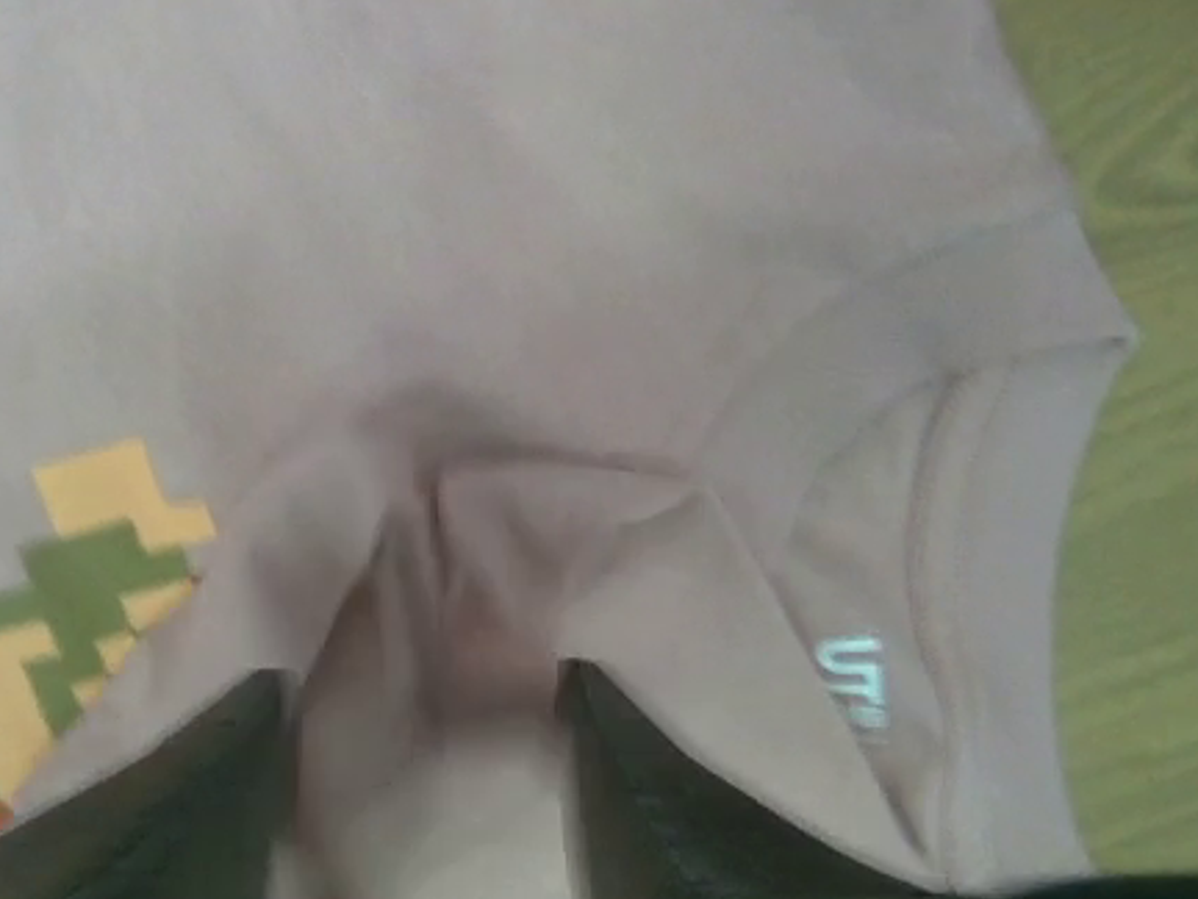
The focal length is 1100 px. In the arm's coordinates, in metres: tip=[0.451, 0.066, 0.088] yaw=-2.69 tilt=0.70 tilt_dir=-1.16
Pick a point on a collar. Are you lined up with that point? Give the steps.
Collar: at (958, 514)
Spot straight below the gripper: (426, 619)
Error right in the image ≈ 0.099 m
Error up in the image ≈ 0.014 m
Image right, in the arm's axes = (cos(yaw), sin(yaw)) = (cos(-2.69), sin(-2.69)) = (-0.900, -0.436)
Image up, in the arm's axes = (-sin(yaw), cos(yaw)) = (0.436, -0.900)
Move = error right × image right + error up × image up = 0.099 × (-0.900, -0.436) + 0.014 × (0.436, -0.900) = (-0.083, -0.056) m
Target = tip + move = (0.451, 0.066) + (-0.083, -0.056) = (0.368, 0.010) m
Length of the move = √((-0.083)² + (-0.056)²) = 0.100 m
Lined up (within 0.02 m)? 0.100 ≥ 0.02, so no
